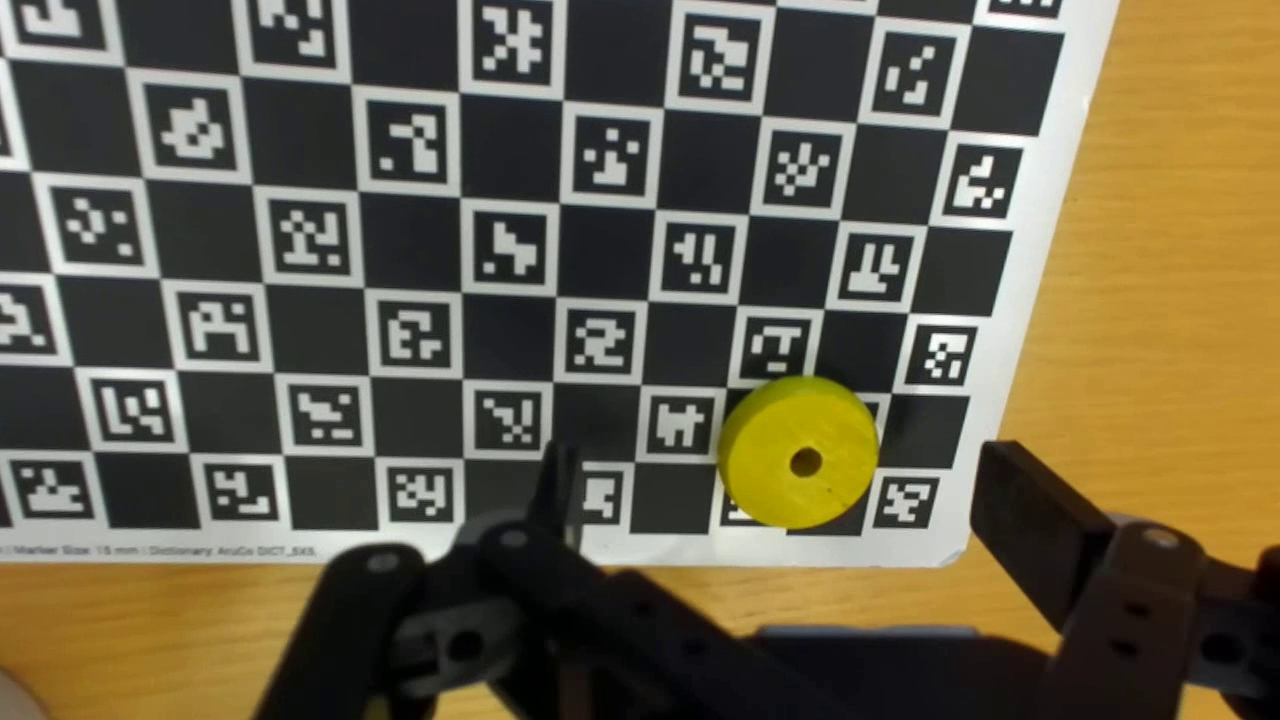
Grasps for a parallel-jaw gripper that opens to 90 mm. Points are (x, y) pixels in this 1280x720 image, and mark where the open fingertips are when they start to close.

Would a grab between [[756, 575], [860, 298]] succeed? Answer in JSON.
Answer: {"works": true}

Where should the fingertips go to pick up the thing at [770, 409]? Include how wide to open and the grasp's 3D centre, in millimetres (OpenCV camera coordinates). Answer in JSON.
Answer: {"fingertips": [[684, 504], [903, 381]], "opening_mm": 59, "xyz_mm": [35, 19, 175]}

